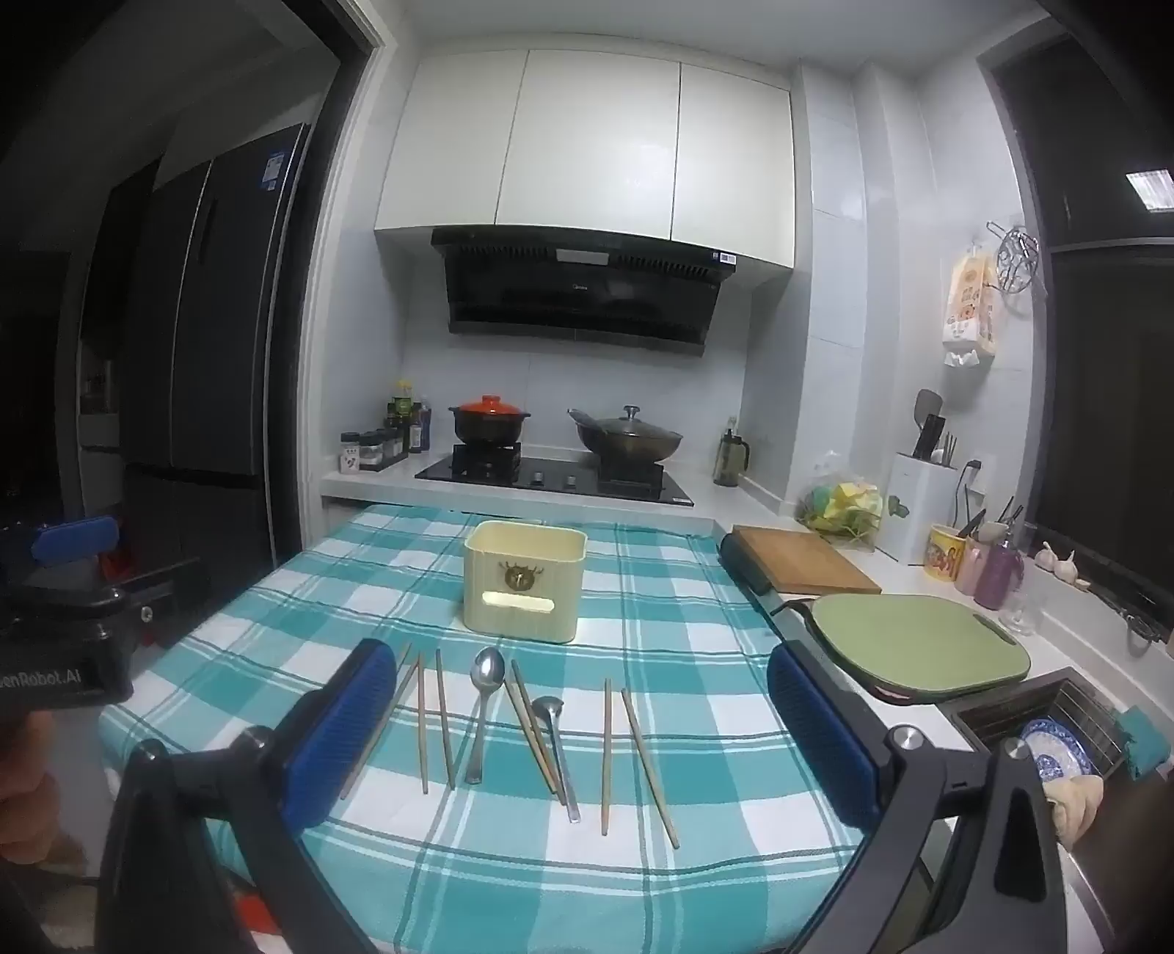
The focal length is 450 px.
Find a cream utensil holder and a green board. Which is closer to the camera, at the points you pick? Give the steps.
Cream utensil holder: at (523, 571), depth ≈ 56.7 cm
Green board: at (919, 647), depth ≈ 47.4 cm
Comparison: 47.4 < 56.7
Closer to the camera: green board
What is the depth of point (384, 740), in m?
0.373
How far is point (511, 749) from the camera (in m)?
0.394
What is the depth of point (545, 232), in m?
1.083
